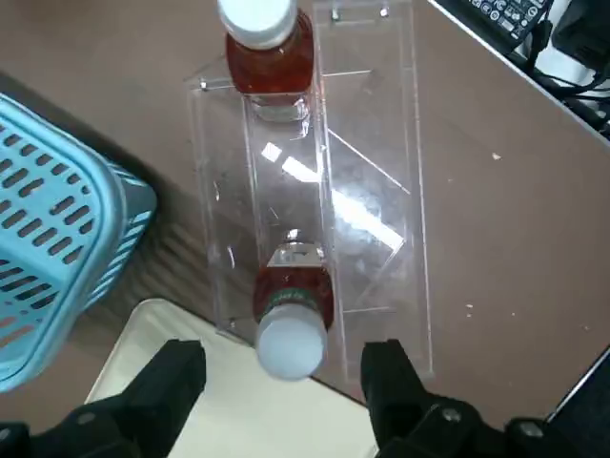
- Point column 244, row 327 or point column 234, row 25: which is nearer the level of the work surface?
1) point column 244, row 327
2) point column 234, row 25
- 1) point column 244, row 327
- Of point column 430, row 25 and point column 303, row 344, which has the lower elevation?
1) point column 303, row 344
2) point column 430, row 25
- 2) point column 430, row 25
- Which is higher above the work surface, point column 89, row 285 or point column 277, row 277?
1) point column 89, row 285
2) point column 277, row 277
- 2) point column 277, row 277
